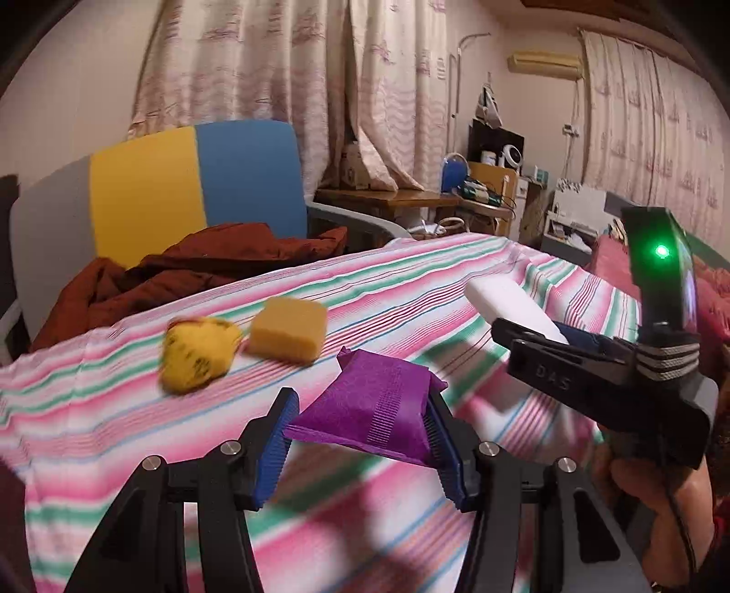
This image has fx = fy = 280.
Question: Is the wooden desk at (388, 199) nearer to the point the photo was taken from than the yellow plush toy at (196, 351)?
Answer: nope

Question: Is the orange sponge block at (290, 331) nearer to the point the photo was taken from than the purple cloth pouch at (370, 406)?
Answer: nope

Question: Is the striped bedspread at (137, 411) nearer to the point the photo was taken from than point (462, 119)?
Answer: yep

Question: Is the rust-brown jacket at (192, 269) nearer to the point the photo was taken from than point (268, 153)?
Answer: yep

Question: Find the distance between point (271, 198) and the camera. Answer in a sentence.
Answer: From the viewpoint of this photo, point (271, 198) is 86.0 cm away.

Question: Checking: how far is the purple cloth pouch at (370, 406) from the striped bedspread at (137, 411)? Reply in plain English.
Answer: Straight-line distance, the purple cloth pouch at (370, 406) to the striped bedspread at (137, 411): 19.7 cm.

